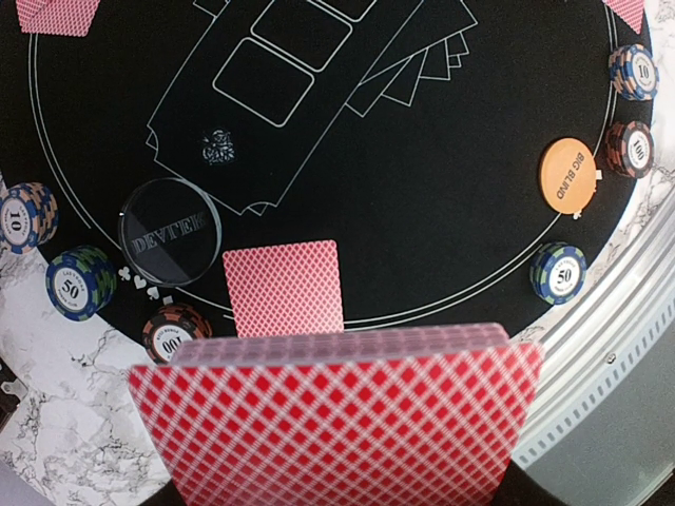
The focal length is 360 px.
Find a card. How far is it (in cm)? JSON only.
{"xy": [285, 287], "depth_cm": 19.7}
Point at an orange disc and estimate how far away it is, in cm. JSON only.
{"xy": [567, 163], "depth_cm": 18.8}
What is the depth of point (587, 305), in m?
0.228
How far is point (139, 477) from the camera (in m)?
0.236
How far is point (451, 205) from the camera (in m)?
0.193
